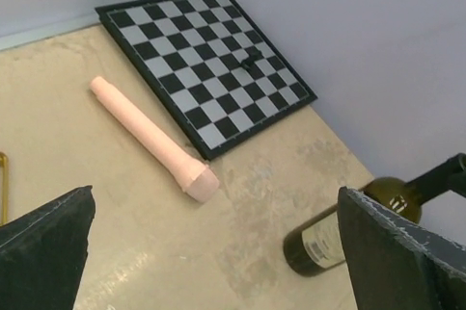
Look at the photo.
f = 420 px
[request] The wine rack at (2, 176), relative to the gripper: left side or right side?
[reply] Left.
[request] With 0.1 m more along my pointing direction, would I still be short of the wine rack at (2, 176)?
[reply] Yes.
